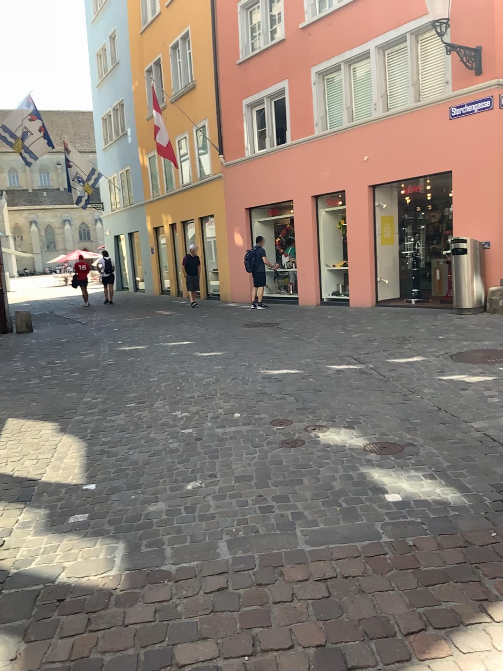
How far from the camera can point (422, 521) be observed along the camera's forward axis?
2.61 metres

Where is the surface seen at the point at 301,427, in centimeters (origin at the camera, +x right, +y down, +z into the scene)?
(36, 69, 412)

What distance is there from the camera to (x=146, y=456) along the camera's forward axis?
3742 millimetres

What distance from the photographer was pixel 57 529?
111 inches

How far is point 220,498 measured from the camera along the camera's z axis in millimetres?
2986

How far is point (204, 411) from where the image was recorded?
476 cm

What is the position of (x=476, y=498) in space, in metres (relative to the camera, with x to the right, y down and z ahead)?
(1.14, 0.84, 2.85)

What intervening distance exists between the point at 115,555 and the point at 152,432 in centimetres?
178

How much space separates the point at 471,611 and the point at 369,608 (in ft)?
1.15

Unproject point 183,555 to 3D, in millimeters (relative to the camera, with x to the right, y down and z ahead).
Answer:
(-302, 969, 2443)

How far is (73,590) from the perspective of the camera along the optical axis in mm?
2279

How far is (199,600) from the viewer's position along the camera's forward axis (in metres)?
2.12

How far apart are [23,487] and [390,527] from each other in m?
2.20

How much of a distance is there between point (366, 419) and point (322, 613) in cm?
230

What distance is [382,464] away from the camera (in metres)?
3.31

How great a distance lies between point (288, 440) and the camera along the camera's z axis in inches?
152

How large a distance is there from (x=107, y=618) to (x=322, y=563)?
863 millimetres
